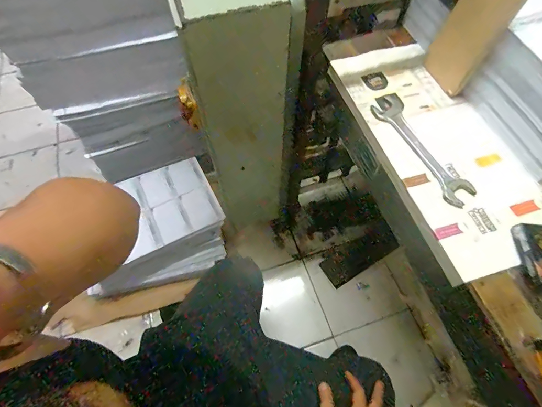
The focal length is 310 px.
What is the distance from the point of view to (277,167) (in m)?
1.243

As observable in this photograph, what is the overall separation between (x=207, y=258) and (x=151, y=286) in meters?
0.212

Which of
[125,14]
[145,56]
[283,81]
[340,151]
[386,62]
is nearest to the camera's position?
[386,62]

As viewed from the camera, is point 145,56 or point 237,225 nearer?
point 145,56

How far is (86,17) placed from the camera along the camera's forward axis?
2.367 ft

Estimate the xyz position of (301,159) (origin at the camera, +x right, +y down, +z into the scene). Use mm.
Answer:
(122, -174, 1228)

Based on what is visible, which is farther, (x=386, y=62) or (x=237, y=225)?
(x=237, y=225)

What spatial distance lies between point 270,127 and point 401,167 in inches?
28.62

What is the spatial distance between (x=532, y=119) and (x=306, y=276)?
840mm

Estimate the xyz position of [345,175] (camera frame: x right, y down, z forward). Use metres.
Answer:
(0.292, -0.107, 1.206)

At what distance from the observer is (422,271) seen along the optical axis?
1080 millimetres

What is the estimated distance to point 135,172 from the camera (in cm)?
114.9

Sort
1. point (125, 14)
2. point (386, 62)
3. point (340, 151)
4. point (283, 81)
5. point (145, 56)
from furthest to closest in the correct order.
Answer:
point (340, 151), point (283, 81), point (145, 56), point (125, 14), point (386, 62)

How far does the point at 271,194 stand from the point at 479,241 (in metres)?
0.863

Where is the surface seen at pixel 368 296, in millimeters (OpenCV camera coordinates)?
(343, 327, 1091)

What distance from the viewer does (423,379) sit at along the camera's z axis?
0.992m

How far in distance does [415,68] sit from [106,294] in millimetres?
1095

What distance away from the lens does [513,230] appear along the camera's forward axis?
45.2 centimetres

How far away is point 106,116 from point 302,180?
721 mm

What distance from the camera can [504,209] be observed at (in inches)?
19.01

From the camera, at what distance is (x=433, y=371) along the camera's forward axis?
0.987 metres

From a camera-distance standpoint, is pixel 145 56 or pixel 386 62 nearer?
pixel 386 62

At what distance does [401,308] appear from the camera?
1066 mm
